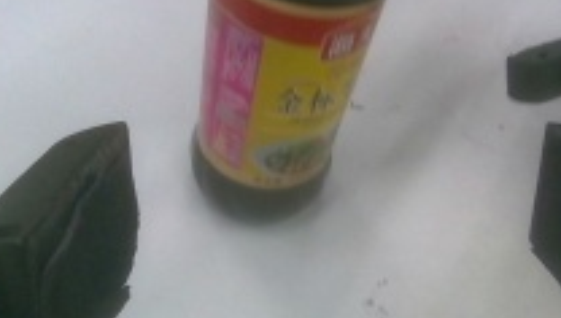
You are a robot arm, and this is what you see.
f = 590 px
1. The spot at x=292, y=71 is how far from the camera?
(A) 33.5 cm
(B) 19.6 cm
(B) 19.6 cm
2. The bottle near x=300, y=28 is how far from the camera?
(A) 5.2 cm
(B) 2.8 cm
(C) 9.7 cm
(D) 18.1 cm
(D) 18.1 cm
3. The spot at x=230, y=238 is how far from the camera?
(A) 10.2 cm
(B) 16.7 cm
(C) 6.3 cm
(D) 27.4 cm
(D) 27.4 cm
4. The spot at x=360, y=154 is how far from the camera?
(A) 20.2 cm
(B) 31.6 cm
(B) 31.6 cm
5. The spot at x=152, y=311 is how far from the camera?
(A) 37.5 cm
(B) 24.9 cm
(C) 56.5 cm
(B) 24.9 cm
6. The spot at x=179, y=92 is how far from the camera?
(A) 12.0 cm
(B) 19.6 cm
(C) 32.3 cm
(C) 32.3 cm
